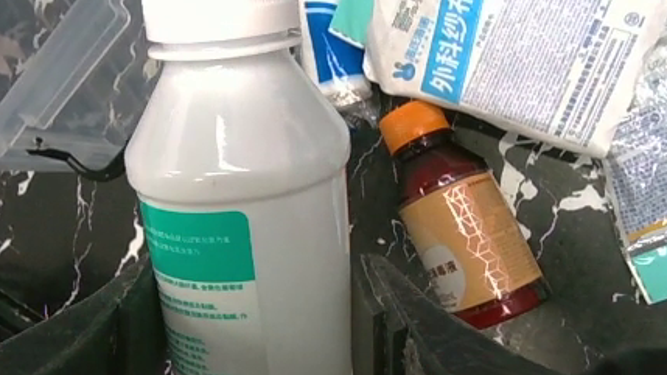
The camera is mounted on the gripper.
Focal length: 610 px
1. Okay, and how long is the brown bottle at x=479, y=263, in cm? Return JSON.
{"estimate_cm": 9.8}
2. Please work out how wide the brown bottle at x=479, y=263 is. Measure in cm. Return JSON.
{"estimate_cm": 4.1}
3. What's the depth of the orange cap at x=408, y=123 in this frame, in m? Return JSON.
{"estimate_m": 0.263}
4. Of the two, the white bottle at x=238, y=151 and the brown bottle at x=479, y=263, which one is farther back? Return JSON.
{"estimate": "brown bottle"}
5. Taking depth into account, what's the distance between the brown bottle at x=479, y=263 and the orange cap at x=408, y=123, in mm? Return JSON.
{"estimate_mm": 66}
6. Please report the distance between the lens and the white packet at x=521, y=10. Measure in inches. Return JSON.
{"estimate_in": 9.6}
